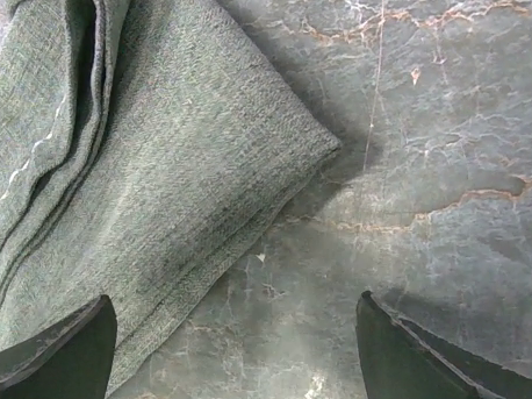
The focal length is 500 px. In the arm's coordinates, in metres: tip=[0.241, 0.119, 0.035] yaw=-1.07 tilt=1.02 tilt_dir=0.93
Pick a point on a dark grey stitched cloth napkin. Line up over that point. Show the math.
Dark grey stitched cloth napkin: pixel (142, 144)
Spot straight below the gripper: (282, 299)
Offset right in the image ≈ -0.059 m
Offset up in the image ≈ 0.059 m
Image right, in the arm's axes = (cos(yaw), sin(yaw)) = (cos(-1.07), sin(-1.07)) = (0.480, -0.877)
Image up, in the arm's axes = (-sin(yaw), cos(yaw)) = (0.877, 0.480)
Move = offset right × image right + offset up × image up = -0.059 × (0.480, -0.877) + 0.059 × (0.877, 0.480) = (0.023, 0.080) m
Target = tip + move = (0.241, 0.119) + (0.023, 0.080) = (0.264, 0.199) m
Length of the move = √(0.023² + 0.080²) = 0.083 m
Lined up before moving (within 0.02 m)? 0.083 ≥ 0.02, so no
